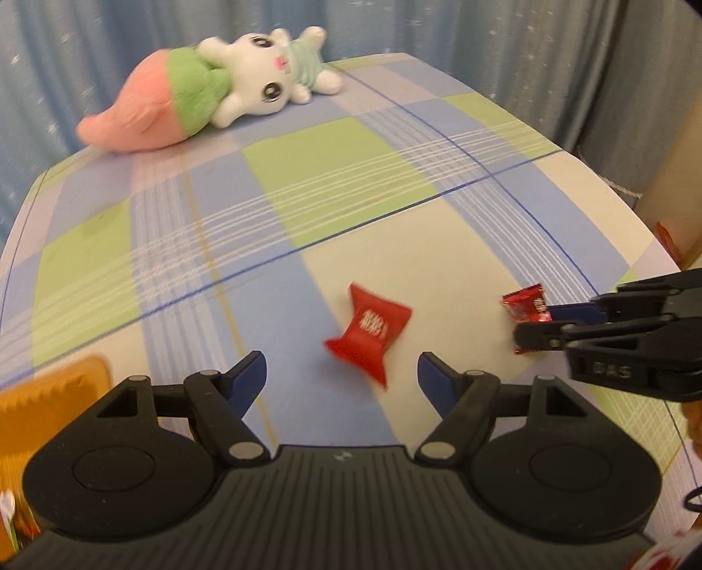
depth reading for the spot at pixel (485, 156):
33.5 centimeters
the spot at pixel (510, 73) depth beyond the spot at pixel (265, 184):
53.0 centimeters
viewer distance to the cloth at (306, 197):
30.2 centimeters
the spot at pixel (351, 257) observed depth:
26.2 centimeters
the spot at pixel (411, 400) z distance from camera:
19.7 centimeters
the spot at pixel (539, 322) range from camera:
18.1 centimeters
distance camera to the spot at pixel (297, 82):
39.3 centimeters
